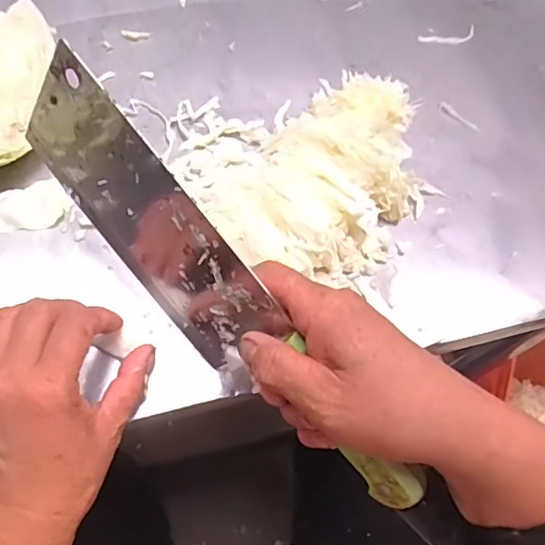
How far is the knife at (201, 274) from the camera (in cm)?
28.9
